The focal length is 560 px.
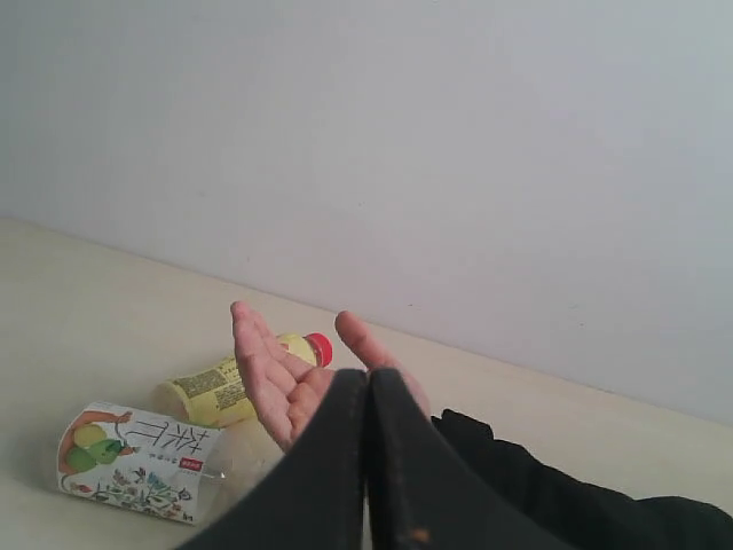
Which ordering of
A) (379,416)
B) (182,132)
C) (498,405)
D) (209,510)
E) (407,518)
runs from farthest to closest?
(182,132) → (498,405) → (209,510) → (379,416) → (407,518)

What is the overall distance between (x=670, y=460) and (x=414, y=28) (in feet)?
1.80

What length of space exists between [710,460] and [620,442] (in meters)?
0.10

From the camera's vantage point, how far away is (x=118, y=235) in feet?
2.80

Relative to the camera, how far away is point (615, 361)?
704 millimetres

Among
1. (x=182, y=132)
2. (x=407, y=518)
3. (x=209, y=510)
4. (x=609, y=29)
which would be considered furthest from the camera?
(x=182, y=132)

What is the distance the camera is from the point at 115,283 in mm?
767

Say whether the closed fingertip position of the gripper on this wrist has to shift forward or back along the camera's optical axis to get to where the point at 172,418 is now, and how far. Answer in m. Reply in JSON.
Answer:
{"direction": "forward", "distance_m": 0.339}

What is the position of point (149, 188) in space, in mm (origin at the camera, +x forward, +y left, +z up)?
(808, 307, 91)

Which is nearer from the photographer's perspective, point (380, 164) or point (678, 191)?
point (678, 191)

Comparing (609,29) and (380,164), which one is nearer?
(609,29)

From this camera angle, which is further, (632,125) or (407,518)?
(632,125)

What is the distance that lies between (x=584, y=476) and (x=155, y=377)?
0.45 metres

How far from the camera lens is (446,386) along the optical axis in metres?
0.67

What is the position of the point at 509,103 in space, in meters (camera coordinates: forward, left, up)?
(0.632, -0.161, 0.166)

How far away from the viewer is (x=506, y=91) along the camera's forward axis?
629mm

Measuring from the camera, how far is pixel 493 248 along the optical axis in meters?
0.70

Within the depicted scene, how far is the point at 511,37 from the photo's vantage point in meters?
0.61

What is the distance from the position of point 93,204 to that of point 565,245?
0.67 metres

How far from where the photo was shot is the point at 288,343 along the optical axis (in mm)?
583

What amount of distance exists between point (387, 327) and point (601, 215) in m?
0.31

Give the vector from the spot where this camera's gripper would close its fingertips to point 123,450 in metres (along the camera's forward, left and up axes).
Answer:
(0.303, 0.179, -0.115)

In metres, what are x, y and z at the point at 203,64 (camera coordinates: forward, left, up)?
(0.720, 0.205, 0.238)

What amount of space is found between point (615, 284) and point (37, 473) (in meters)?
0.61

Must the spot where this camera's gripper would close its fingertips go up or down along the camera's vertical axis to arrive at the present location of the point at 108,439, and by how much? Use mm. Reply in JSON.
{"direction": "down", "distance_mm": 108}

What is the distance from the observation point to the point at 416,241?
2.369 ft

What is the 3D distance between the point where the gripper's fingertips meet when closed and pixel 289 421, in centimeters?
22.6
